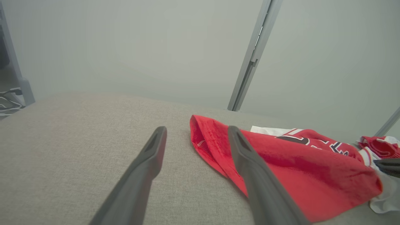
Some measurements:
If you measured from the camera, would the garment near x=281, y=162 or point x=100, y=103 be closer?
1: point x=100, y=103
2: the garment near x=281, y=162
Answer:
2: the garment near x=281, y=162
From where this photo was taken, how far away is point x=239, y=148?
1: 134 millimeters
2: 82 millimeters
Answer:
2: 82 millimeters
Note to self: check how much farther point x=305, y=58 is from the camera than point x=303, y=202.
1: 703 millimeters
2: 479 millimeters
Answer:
2: 479 millimeters
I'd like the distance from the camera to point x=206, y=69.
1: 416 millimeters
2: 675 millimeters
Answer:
2: 675 millimeters
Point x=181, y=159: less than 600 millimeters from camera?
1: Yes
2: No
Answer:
1: Yes
